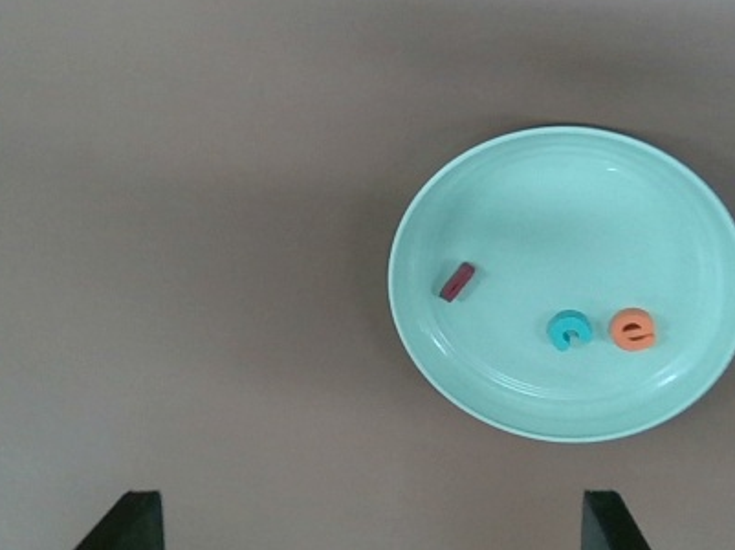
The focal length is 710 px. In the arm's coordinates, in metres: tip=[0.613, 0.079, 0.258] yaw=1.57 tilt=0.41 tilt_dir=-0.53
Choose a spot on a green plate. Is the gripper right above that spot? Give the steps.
Green plate: pixel (690, 200)
Where the gripper would land: (497, 160)
Gap right in the image: about 0.102 m
Gap up in the image: about -0.018 m
Image right, in the arm's axes = (cos(yaw), sin(yaw)) = (cos(1.57), sin(1.57)) = (0.001, 1.000)
Image up, in the arm's axes = (-sin(yaw), cos(yaw)) = (-1.000, 0.001)
Move = gap right * image right + gap up * image up = 0.102 * (0.001, 1.000) + (-0.018) * (-1.000, 0.001) = (0.018, 0.102) m
Target = tip + move = (0.613, 0.079) + (0.018, 0.102) = (0.631, 0.181) m
Distance to move = sqrt(0.018^2 + 0.102^2) = 0.104 m
Lined up (within 0.02 m)? 0.104 >= 0.02, so no
